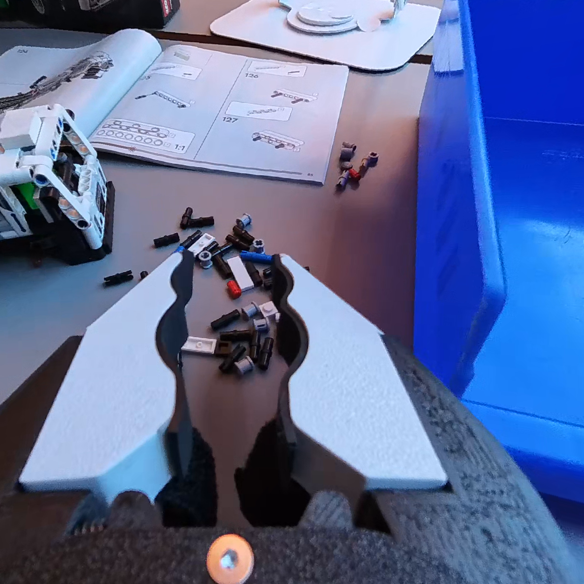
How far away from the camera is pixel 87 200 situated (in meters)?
0.21

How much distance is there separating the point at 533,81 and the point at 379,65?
12.9 cm

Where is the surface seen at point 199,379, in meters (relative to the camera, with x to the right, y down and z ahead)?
(-0.047, 0.043, 0.180)

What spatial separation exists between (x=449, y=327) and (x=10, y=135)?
216 mm

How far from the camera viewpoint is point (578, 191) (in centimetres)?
27.7

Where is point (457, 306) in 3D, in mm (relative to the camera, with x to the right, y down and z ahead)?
(45, 5, 117)

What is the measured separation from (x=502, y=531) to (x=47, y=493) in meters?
0.07

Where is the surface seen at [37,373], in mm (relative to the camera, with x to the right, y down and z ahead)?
(-56, 18, 75)

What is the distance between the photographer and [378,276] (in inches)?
8.92

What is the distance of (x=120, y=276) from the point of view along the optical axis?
0.21 metres

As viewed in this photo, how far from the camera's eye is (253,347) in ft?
0.61

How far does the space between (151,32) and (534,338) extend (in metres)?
0.48

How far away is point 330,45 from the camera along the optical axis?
15.74 inches

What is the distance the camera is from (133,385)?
0.08m

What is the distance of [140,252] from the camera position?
0.744 ft

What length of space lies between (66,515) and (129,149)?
0.924 feet

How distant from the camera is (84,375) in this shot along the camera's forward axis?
0.08 metres

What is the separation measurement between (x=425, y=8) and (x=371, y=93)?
0.625ft
